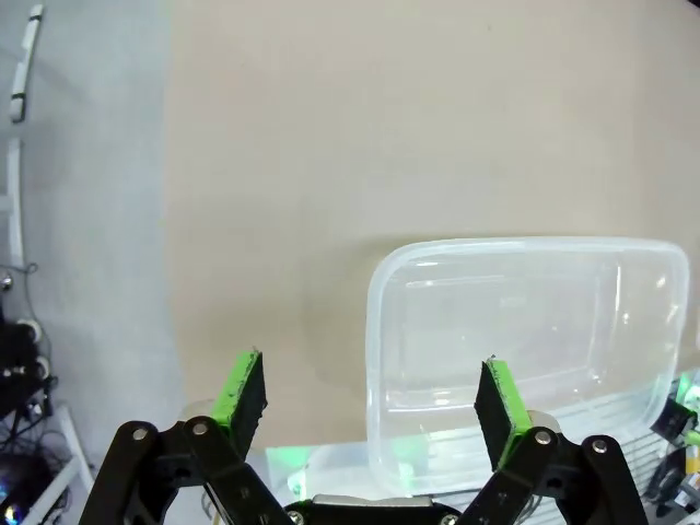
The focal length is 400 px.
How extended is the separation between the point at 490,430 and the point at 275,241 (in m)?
0.273

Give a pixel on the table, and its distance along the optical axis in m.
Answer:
[382, 131], 0.347 m

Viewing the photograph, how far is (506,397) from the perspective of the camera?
4.36 inches

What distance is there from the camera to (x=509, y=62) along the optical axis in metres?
0.347

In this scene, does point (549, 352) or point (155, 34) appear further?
point (155, 34)

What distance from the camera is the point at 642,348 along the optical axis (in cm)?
42.1

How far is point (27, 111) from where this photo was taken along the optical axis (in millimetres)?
1051

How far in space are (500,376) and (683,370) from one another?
1.901 ft

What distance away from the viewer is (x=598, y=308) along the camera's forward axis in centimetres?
40.2

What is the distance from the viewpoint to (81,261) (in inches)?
46.25

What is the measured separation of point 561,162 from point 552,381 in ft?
0.812

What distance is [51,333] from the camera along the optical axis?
3.926ft

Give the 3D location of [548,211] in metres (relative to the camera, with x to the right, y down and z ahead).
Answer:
(0.207, -0.059, 0.376)

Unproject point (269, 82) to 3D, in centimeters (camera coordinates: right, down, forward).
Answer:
(-7.3, -16.9, 32.9)

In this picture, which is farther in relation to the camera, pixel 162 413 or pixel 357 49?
pixel 162 413

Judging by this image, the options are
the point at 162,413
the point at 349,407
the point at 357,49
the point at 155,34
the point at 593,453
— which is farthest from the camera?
the point at 162,413

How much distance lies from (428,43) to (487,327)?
29.1 cm

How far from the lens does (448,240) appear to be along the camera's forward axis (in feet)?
1.212
